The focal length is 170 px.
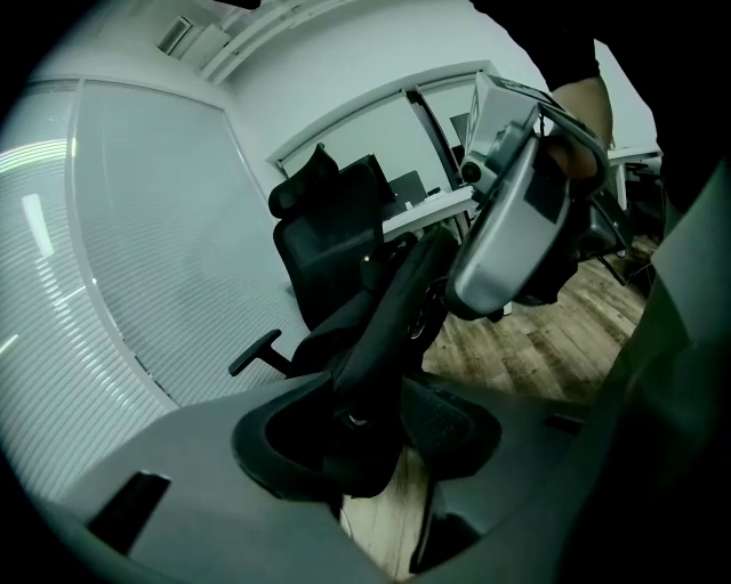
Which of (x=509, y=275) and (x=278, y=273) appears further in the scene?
(x=278, y=273)

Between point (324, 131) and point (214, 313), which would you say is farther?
point (324, 131)

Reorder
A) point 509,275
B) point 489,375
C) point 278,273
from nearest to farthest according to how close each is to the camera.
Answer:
point 509,275
point 489,375
point 278,273

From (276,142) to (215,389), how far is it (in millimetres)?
1950

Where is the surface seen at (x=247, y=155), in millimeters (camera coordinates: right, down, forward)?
(-1003, -1149, 1076)

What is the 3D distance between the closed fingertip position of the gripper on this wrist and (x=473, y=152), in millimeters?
191

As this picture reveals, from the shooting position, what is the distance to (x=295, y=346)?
1.015m

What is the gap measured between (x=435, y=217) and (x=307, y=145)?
59.67 inches

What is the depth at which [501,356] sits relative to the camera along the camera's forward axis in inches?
30.21

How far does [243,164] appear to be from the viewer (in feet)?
3.410

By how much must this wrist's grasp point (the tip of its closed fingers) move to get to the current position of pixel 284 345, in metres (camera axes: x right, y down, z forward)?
(-0.482, 0.272, 0.833)

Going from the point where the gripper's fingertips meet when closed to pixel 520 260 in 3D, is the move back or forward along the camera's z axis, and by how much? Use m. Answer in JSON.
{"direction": "back", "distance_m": 0.055}

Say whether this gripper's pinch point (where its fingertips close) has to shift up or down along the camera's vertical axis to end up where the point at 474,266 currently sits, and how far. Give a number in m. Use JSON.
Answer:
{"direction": "up", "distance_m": 0.063}

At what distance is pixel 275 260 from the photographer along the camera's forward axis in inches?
44.04

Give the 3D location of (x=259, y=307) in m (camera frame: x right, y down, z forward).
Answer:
(-0.592, 0.097, 0.883)

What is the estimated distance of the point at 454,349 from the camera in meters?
0.985

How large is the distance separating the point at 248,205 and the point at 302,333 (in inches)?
38.61

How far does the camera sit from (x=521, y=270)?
2.15 inches

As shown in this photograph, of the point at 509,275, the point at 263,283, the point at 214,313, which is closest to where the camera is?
the point at 509,275

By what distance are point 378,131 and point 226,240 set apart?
151.8 centimetres

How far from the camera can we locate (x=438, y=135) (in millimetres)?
1205

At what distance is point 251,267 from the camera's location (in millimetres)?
916

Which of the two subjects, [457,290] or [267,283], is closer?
[457,290]

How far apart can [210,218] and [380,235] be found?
0.950 meters

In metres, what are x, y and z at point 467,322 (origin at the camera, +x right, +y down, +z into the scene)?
(0.721, 0.227, 1.104)

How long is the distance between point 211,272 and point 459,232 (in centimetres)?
173.4

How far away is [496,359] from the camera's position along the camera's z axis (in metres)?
0.773
